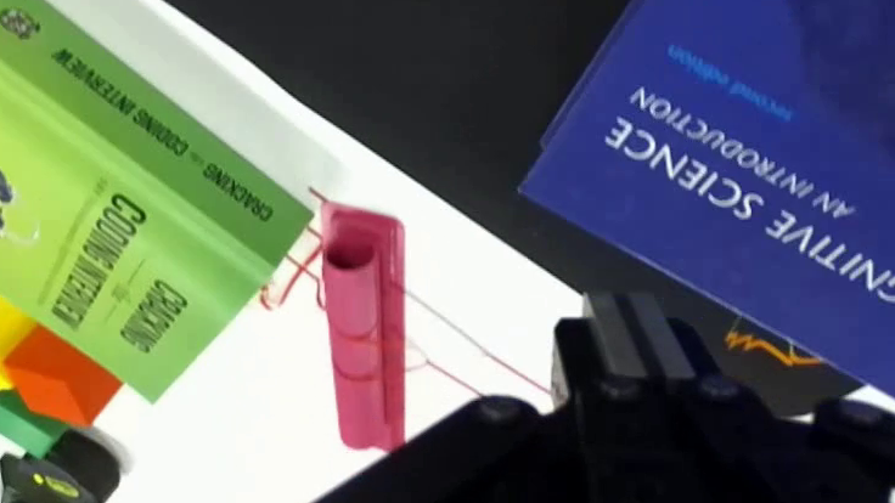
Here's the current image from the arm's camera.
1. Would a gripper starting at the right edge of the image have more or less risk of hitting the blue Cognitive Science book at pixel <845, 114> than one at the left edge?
More
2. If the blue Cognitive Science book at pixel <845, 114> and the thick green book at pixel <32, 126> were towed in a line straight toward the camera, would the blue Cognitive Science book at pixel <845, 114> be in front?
Yes
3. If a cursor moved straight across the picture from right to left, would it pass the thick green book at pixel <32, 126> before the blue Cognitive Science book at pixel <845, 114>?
No
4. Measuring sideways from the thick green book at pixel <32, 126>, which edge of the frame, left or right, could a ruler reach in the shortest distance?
Left
